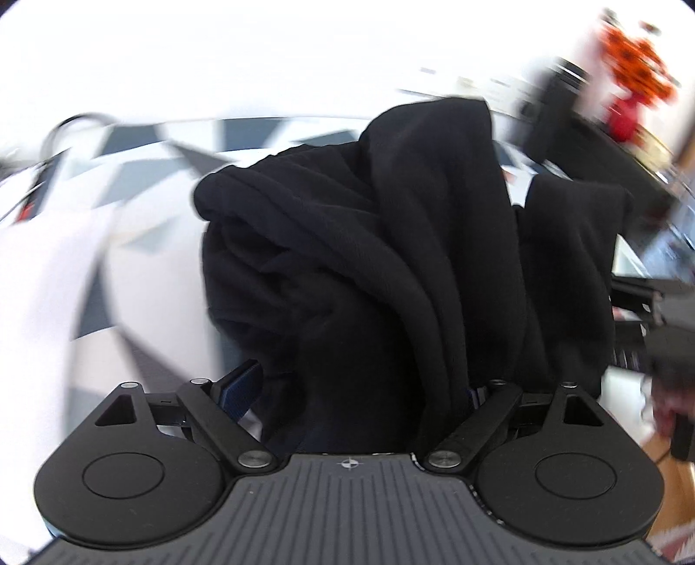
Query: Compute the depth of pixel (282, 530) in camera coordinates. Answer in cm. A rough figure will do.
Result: 4 cm
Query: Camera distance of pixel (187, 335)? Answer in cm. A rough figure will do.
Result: 18 cm
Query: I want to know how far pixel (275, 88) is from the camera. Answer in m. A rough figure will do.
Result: 0.40 m
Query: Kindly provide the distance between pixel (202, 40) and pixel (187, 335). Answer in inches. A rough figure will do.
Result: 15 in
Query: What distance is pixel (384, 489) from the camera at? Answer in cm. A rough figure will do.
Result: 5 cm
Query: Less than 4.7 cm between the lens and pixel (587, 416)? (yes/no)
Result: No
